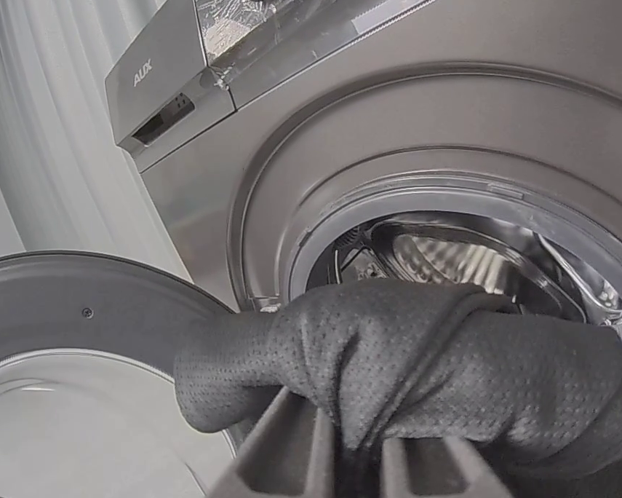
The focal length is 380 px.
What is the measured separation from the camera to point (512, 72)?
15.8 cm

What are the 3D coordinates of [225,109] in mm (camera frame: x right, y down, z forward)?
(-68, -105, 278)

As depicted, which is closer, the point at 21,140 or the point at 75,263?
the point at 75,263

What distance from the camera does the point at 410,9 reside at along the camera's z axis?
16.4 centimetres

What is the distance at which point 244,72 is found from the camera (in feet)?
0.82

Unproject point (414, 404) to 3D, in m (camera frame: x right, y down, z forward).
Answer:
(0.019, 0.030, 0.070)

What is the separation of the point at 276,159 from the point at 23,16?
2346 millimetres

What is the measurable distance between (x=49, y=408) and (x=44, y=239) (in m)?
2.94

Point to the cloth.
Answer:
(435,363)

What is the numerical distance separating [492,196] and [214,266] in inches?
11.57

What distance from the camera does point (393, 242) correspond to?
25.33 inches

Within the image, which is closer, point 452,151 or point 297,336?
point 297,336

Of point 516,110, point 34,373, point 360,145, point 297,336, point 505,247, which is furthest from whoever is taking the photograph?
point 505,247

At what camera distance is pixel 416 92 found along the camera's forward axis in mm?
196

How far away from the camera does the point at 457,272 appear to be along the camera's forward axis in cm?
59.7

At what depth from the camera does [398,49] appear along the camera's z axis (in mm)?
181

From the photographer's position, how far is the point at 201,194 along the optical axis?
0.36 metres

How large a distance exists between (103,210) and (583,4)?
6.211 ft
